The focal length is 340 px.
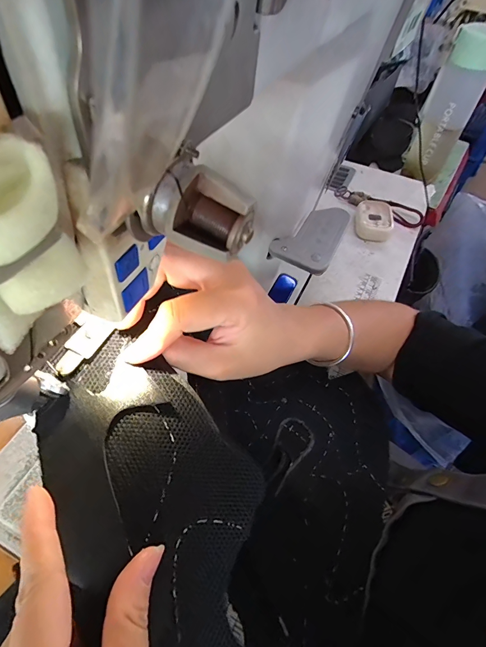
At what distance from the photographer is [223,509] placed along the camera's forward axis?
17.7 cm

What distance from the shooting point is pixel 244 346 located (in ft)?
0.653

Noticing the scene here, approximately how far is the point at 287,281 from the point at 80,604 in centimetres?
40.4

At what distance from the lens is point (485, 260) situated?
0.661m

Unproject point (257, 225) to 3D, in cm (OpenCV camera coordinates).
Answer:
(1.6, -10.9, 37.5)

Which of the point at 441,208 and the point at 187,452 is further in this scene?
the point at 441,208

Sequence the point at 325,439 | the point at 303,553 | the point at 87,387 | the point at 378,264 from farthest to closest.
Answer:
the point at 378,264
the point at 325,439
the point at 303,553
the point at 87,387

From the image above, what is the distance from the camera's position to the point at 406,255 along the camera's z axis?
0.510 m

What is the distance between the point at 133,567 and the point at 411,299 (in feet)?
1.680

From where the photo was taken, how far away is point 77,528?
159 mm

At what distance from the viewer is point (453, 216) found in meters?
0.716

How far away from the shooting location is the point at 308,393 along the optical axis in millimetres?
334

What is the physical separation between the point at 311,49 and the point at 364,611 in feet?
1.215

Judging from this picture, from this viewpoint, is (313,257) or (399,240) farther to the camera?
(399,240)

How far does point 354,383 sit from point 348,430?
0.055 m

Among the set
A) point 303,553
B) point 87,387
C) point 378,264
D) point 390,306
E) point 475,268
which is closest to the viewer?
point 87,387

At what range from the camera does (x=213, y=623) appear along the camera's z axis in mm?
168

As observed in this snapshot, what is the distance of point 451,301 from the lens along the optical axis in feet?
2.031

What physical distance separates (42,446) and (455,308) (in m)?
0.664

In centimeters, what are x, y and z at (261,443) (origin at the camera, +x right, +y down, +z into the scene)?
(1.7, 10.8, 30.3)

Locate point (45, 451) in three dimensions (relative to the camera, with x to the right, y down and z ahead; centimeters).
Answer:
(-9.9, 6.4, 17.0)

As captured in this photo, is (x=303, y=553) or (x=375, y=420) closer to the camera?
(x=303, y=553)

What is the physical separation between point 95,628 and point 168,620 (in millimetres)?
33
